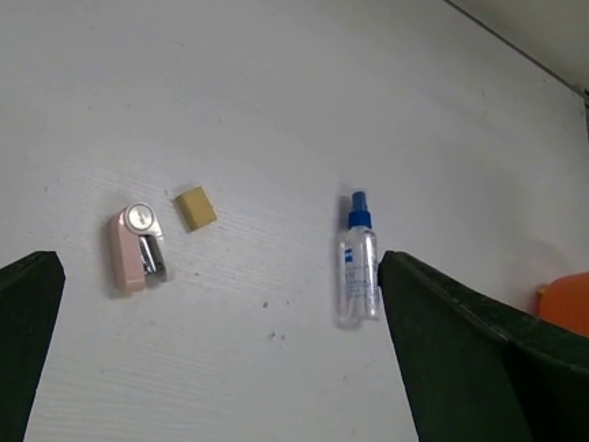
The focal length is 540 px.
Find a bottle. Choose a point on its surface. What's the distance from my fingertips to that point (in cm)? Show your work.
Where the fingertips would meet: pixel (220, 262), depth ≈ 14.9 cm
Bottle: pixel (360, 304), depth ≈ 49.7 cm
Forward = object depth − fingertip depth = 49.7 − 14.9 = 34.8 cm
Right of the fingertips ≈ 11.7 cm
Down from the fingertips ≈ 7.7 cm
Total distance = √(forward² + right² + down²) = √(34.8² + 11.7² + 7.7²) = 37.5 cm
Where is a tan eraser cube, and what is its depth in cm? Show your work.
Position in the image: (197, 209)
Edge pixels: (188, 192), (204, 225)
Size in pixels = √((204 − 188)² + (225 − 192)²) = 37 px
True size ≈ 3.1 cm
Distance from the camera = focal length × true size / size in pixels = 540 × 3.1 / 37 = 45.2 cm
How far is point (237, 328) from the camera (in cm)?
45.0
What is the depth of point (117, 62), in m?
0.458
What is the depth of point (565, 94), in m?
0.858
